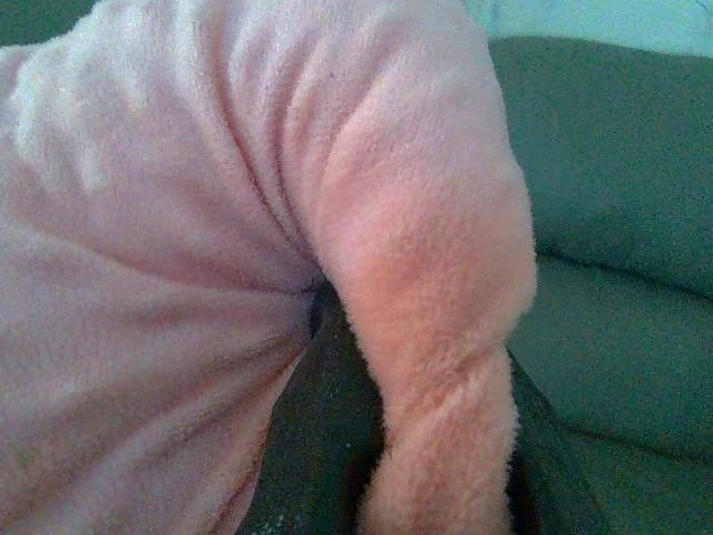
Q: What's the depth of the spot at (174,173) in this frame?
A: 3.5 in
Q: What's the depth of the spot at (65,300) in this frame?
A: 3.1 in
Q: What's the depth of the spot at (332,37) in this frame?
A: 3.0 in
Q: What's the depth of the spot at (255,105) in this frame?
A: 3.3 in
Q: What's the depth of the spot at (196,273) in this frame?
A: 3.5 in
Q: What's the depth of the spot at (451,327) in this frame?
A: 2.2 in
